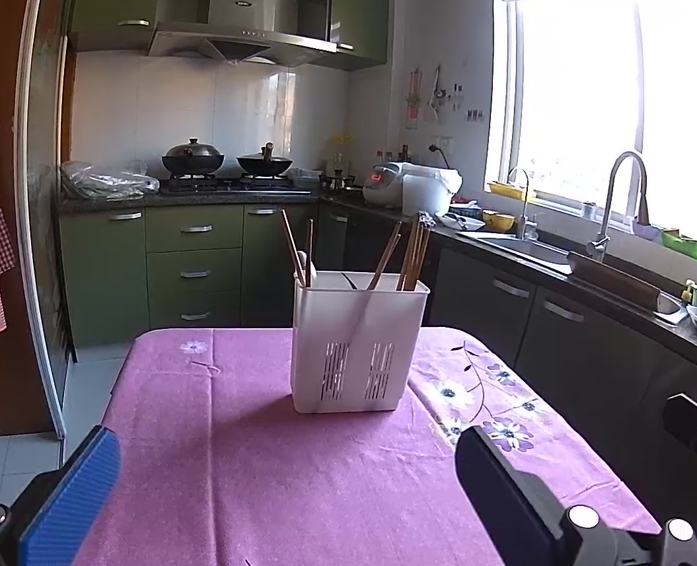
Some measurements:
Prompt: Check whether the distance from the camera to the surface at x=88, y=265 is below 300 cm. (yes/no)
Response: Yes.

Prompt: Report the depth value at the surface at x=2, y=510.
Response: 5 cm.

Prompt: What's the z-distance of the surface at x=547, y=498 from the camera?
Response: 7 cm.

Prompt: What's farther from the viewpoint: the surface at x=369, y=560 or the surface at x=178, y=222?
Response: The surface at x=178, y=222.

Prompt: What distance is the surface at x=63, y=20 from the camera at?
Response: 126 cm.

Prompt: What's the distance from my viewpoint to the surface at x=261, y=215?
Response: 193 cm.

Prompt: Any idea how far the surface at x=63, y=20 is from the surface at x=2, y=510?
Response: 215 cm.

